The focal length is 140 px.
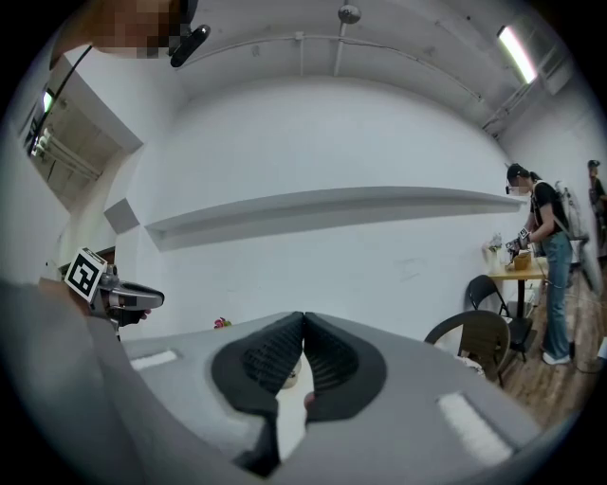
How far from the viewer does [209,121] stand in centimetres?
85.2

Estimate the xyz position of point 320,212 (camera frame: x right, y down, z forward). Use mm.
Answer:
(90, -169, 839)

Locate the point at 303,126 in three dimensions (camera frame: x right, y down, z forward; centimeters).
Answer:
(-0.7, -76.9, 80.8)

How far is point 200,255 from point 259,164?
0.660m

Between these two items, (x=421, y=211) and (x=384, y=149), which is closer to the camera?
(x=384, y=149)

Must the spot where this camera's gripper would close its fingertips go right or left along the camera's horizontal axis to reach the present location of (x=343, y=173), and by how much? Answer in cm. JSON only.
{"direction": "right", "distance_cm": 21.7}

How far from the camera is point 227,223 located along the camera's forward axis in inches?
32.32

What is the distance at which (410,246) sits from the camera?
2.647 ft

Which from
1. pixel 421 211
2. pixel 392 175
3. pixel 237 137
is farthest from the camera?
pixel 421 211

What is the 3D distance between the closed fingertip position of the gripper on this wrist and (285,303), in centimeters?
69.9

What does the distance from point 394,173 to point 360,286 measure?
2.287 ft

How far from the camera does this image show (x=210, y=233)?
2.652 ft

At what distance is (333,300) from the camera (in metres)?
0.742

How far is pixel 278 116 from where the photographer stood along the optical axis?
836 mm

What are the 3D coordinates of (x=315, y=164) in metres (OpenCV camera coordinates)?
(0.057, -0.422, 0.731)

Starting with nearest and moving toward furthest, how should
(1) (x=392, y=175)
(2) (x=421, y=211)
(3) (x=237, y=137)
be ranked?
(1) (x=392, y=175), (3) (x=237, y=137), (2) (x=421, y=211)

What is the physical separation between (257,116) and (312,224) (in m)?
0.920

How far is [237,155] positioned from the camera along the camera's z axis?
0.749m

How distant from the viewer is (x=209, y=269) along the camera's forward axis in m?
0.766

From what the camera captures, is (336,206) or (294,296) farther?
(336,206)

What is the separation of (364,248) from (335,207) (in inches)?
11.81

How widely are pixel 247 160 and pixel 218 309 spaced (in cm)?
89.1

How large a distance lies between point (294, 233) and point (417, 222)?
2.788 ft

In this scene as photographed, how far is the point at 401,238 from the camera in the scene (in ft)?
2.680

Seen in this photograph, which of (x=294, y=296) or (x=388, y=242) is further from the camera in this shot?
(x=388, y=242)

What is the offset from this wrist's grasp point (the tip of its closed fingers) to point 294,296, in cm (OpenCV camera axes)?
(-5.0, 25.1, 63.7)

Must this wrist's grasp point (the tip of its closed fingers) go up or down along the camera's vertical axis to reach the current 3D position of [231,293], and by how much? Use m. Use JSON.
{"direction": "down", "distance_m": 0.247}
